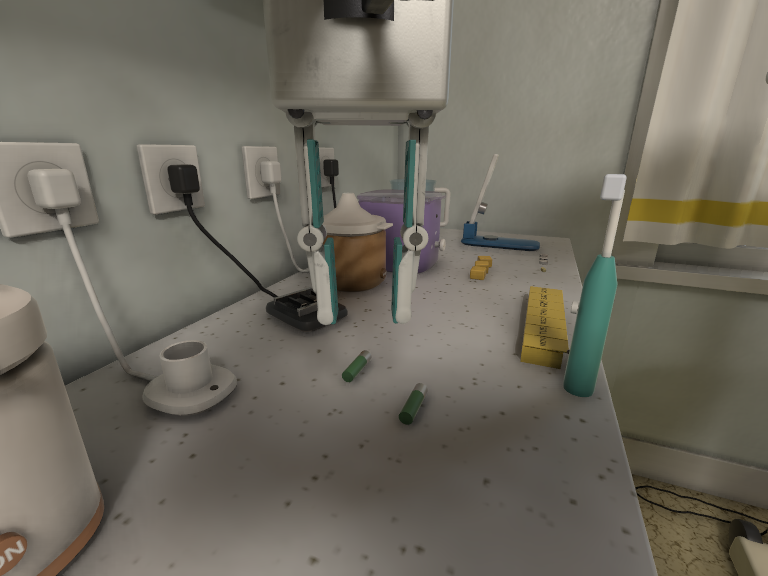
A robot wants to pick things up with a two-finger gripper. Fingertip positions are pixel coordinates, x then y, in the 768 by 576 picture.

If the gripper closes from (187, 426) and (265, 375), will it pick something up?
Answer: No

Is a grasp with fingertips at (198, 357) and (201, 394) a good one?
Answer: Yes

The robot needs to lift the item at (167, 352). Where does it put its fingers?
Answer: [[137, 393], [236, 369]]

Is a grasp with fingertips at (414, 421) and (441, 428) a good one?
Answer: No

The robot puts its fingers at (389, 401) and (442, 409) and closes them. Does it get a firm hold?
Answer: Yes

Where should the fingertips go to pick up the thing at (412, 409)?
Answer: [[397, 402], [432, 411]]

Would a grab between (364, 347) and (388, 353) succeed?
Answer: No

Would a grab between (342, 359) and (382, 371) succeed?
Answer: Yes

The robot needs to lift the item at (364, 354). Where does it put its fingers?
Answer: [[345, 365], [372, 372]]

